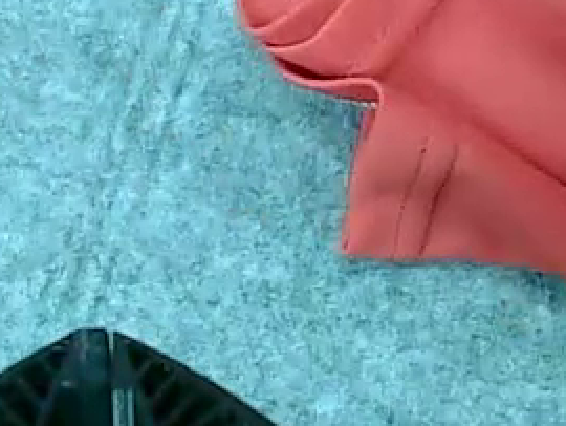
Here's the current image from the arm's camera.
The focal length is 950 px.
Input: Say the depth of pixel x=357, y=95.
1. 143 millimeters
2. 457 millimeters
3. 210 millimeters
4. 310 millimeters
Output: 3.
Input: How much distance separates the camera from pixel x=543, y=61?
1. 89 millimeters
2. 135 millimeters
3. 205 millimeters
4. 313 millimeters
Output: 3.
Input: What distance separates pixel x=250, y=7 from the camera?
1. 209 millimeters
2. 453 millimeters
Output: 1.
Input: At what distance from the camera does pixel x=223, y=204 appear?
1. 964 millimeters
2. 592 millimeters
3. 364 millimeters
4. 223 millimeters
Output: 4.
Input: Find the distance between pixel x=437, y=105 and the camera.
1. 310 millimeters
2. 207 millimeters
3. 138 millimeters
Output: 2.
